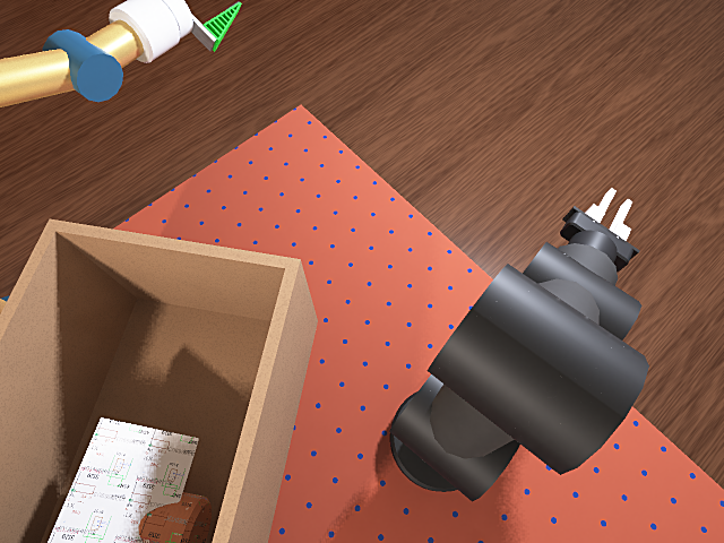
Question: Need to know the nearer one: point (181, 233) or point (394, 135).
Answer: point (181, 233)

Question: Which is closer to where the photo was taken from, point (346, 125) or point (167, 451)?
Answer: point (167, 451)

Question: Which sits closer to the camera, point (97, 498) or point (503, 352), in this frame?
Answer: point (503, 352)

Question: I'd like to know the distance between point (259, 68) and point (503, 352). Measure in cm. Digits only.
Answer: 174.8

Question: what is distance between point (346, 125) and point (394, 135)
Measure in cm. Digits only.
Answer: 17.1

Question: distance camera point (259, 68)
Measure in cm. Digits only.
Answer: 177.9

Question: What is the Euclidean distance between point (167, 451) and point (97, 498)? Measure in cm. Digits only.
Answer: 8.4

